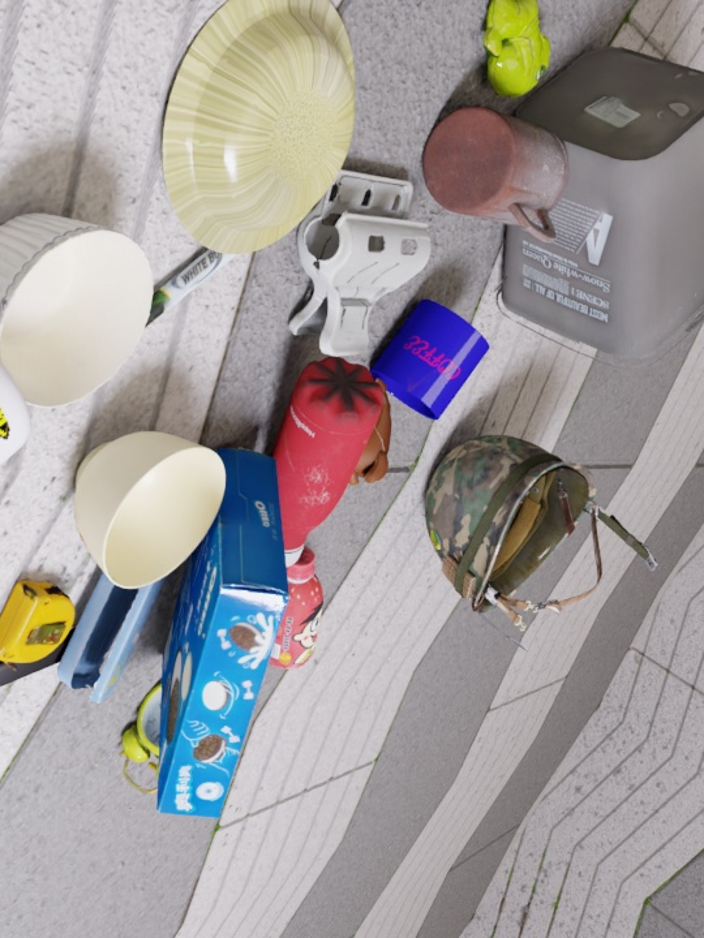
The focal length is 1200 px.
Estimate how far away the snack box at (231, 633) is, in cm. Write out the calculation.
Endpoints: (268, 455), (166, 812)
Physical span ≈ 30.4 cm
Apparent span = √((268 - 166)² + (812 - 455)²) = 371 px
Distance = focal length × physical span / apparent span = 1200 × 30.4 / 371 = 98.3 cm
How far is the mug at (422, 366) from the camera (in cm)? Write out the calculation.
Endpoints: (459, 315), (398, 400)
Physical span ≈ 9.9 cm
Apparent span = √((459 - 398)² + (400 - 315)²) = 105 px
Distance = focal length × physical span / apparent span = 1200 × 9.9 / 105 = 113.1 cm
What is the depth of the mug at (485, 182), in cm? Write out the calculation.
Endpoints: (424, 146), (564, 189)
Physical span ≈ 12.4 cm
Apparent span = √((564 - 424)² + (189 - 146)²) = 146 px
Distance = focal length × physical span / apparent span = 1200 × 12.4 / 146 = 101.9 cm
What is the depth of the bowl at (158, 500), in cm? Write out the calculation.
Endpoints: (141, 430), (140, 588)
Physical span ≈ 11.5 cm
Apparent span = √((141 - 140)² + (588 - 430)²) = 158 px
Distance = focal length × physical span / apparent span = 1200 × 11.5 / 158 = 87.3 cm
